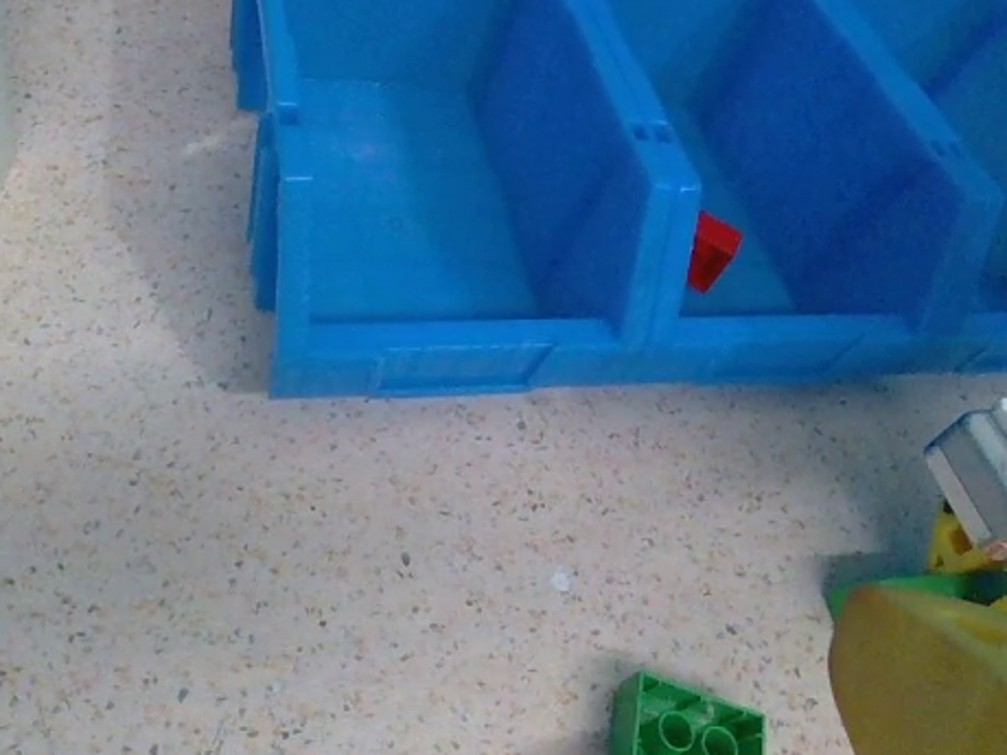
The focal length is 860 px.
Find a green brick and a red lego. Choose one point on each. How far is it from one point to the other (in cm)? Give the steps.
Green brick: pixel (679, 734), depth ≈ 29.8 cm
Red lego: pixel (716, 241), depth ≈ 43.4 cm
Offset in the image plane ≈ 19.7 cm
Depth offset = 43.4 − 29.8 = 13.6 cm
Straight-line distance = √(offset in the image plane² + depth offset²) = √(19.7² + 13.6²) = 23.9 cm
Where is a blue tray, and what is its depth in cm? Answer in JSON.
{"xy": [508, 95], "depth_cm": 45.3}
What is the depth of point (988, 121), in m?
0.517
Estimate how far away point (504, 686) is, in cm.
31.1
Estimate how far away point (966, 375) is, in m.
0.461
